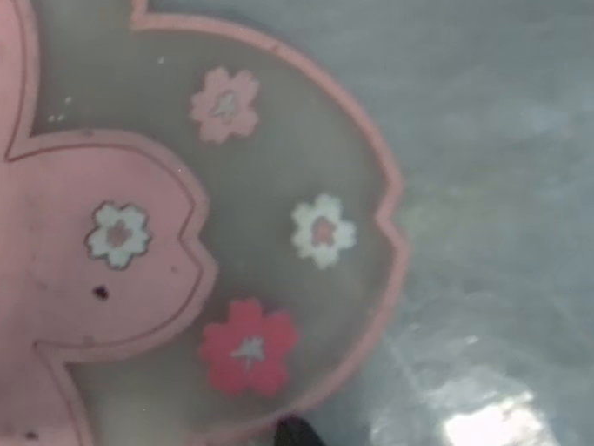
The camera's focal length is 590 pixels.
What is the distance between the camera and the surface at (467, 340)?
Answer: 0.107 m
Tell me the distance between the surface at (278, 58) and the surface at (480, 34).
Answer: 0.029 m
Estimate depth: the surface at (383, 208).
Answer: 0.100 m
What's the distance from my viewpoint to the surface at (330, 213)?
Answer: 0.099 m
distance from camera to the surface at (234, 253)?
Answer: 0.099 m
what depth is the surface at (527, 127) at
Answer: 0.100 m
Check: the surface at (278, 58) nearer than 0.2 m to camera?
Answer: yes
how far apart the surface at (467, 340) and the surface at (383, 208)
Answer: 0.023 m
